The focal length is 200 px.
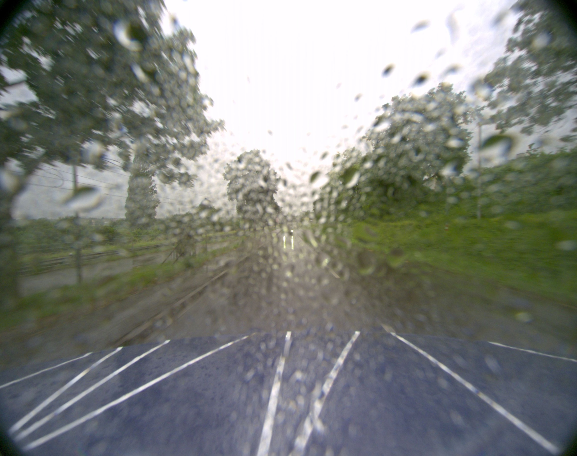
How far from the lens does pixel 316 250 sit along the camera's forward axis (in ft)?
45.0

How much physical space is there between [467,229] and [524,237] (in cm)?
297

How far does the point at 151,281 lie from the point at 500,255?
33.5ft

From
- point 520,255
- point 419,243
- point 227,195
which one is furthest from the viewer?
point 227,195

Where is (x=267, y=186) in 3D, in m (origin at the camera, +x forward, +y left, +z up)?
(28.50, 3.16, 6.14)

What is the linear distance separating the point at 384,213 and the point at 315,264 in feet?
80.6

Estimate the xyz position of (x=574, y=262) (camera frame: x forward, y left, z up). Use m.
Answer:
(4.43, -6.24, -0.71)

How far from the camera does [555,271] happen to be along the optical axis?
456 centimetres

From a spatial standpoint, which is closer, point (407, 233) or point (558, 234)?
point (558, 234)

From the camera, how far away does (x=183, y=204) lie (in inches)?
355

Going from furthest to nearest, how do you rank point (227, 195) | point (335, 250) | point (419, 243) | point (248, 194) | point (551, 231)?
point (227, 195)
point (248, 194)
point (335, 250)
point (419, 243)
point (551, 231)

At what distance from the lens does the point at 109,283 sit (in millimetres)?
7822

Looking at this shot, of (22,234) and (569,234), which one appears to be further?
(22,234)

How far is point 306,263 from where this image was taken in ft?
29.2

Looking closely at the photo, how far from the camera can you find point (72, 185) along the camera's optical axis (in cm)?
698

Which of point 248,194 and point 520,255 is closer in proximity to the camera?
point 520,255

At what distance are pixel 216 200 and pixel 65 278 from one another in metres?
7.42

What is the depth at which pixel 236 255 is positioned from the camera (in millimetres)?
11506

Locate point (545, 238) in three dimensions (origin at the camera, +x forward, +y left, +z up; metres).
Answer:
(5.87, -7.40, -0.22)

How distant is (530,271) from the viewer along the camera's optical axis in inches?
192

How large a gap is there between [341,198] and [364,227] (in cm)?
2252

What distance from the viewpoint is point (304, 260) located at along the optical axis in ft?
32.2

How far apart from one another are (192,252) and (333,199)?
140 ft
